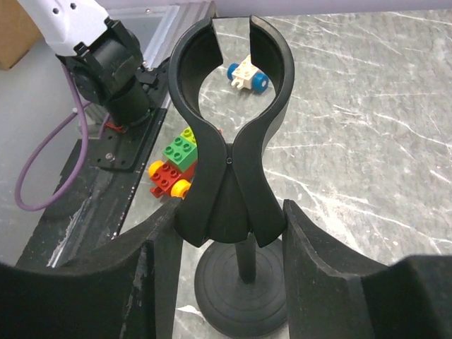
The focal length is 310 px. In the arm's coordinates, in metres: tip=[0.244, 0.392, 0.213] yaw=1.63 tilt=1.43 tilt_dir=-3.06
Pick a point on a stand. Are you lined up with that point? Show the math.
Stand: pixel (239, 277)
Going straight down, the gripper lands at: (233, 206)
Gap right in the image ≈ -0.030 m
Gap up in the image ≈ 0.009 m (as if seen from straight overhead; perspective puts the point's pixel below the landing spot)
Image right, in the arm's axes = (cos(yaw), sin(yaw)) = (cos(1.63), sin(1.63)) = (-0.059, 0.998)
Image up, in the arm's axes = (-sin(yaw), cos(yaw)) = (-0.998, -0.059)
Move = gap right × image right + gap up × image up = -0.030 × (-0.059, 0.998) + 0.009 × (-0.998, -0.059) = (-0.007, -0.030) m
New position = tip + move = (0.244, 0.392) + (-0.007, -0.030) = (0.237, 0.362) m
Distance to move = √((-0.007)² + (-0.030)²) = 0.031 m
Lined up (within 0.02 m)? 0.031 ≥ 0.02, so no
